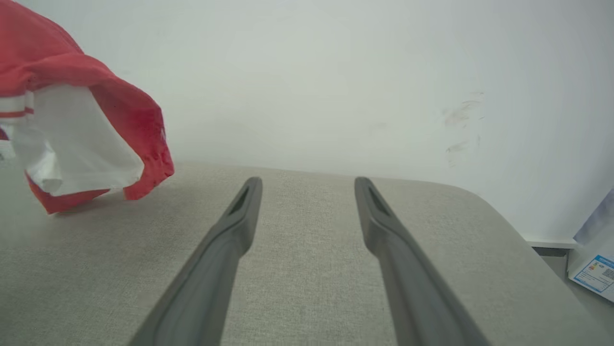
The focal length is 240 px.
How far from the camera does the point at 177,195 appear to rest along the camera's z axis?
1.262 ft

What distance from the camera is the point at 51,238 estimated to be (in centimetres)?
29.1

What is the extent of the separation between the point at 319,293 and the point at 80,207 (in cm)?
38.2

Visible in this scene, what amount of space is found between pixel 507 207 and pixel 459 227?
19.29 inches

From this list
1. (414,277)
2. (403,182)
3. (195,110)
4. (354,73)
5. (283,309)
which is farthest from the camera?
(195,110)

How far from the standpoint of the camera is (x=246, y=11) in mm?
510

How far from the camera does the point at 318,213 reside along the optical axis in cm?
36.7

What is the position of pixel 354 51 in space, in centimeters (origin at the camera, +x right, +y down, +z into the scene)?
(11.1, -26.9, 53.2)

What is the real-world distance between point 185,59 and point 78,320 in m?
0.547

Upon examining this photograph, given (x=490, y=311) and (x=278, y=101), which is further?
(x=278, y=101)

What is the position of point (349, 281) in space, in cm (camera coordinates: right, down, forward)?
(5.1, 12.8, 26.7)

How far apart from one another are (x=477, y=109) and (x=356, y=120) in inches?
11.77

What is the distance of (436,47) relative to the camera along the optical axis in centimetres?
51.6

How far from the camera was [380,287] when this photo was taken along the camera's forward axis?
263 mm

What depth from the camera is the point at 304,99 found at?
587mm

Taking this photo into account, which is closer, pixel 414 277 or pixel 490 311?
pixel 414 277

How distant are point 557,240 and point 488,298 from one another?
0.797 m

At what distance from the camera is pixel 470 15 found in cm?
48.3

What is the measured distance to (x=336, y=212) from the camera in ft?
1.223

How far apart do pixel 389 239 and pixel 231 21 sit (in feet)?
1.973

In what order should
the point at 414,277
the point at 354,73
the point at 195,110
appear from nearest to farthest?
the point at 414,277
the point at 354,73
the point at 195,110

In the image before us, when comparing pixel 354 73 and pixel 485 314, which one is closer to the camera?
pixel 485 314

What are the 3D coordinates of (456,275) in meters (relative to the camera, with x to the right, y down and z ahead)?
(0.187, 0.131, 0.284)
